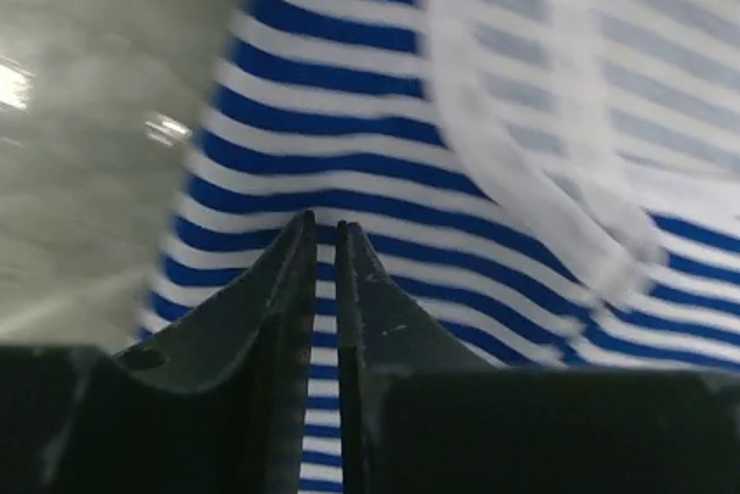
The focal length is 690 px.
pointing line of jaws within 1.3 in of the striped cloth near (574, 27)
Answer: no
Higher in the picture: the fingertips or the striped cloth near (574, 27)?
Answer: the striped cloth near (574, 27)
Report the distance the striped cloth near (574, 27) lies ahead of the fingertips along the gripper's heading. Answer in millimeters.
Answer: 40 mm
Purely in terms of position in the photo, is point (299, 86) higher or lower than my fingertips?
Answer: higher
